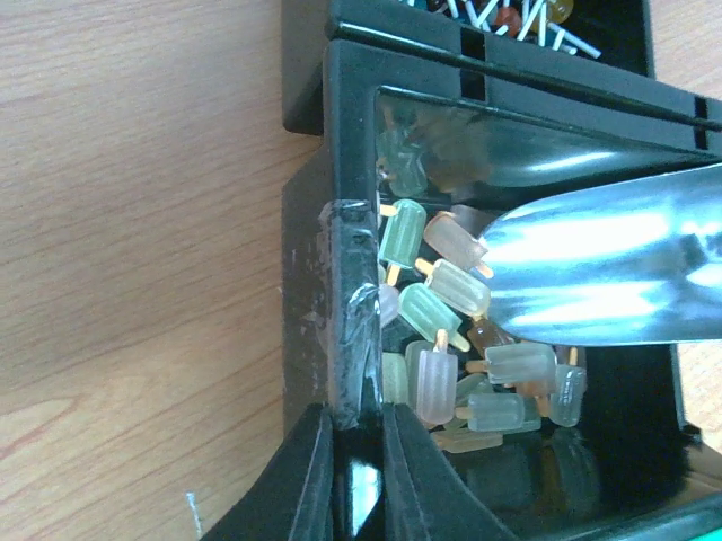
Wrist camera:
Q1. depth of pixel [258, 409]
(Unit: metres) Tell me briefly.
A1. 0.167 meters.

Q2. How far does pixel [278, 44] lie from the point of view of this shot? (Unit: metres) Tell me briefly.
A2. Around 0.183 meters.

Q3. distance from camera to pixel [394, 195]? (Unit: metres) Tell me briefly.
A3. The depth is 0.172 meters.

